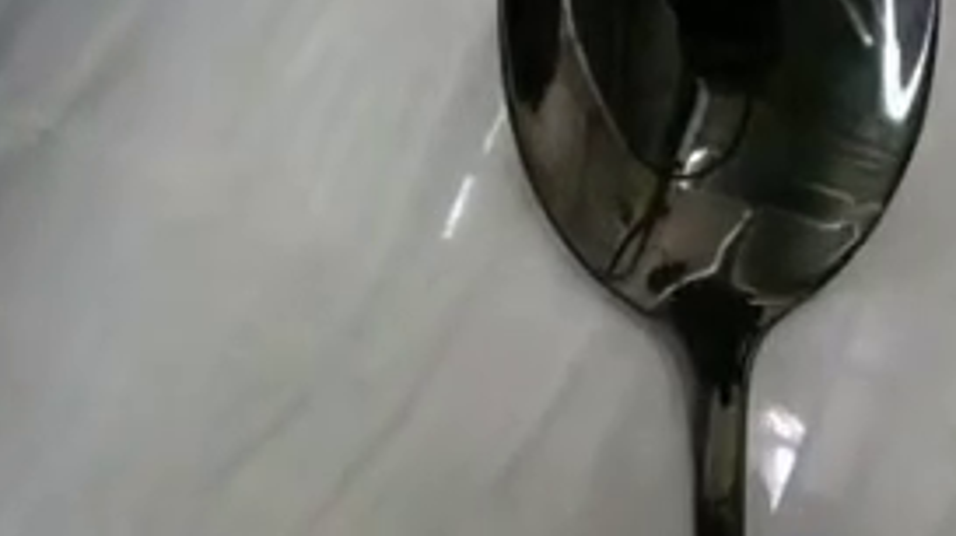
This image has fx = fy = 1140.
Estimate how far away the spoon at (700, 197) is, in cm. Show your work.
Actual size: about 3.5 cm
Opposite edges: (537, 197), (891, 197)
Size in the image = 891 - 537 = 354 px
Depth = focal length * actual size / size in the image = 1140 * 3.5 / 354 = 11.3 cm
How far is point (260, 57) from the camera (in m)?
0.12
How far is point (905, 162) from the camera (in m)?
0.11
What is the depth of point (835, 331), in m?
0.12
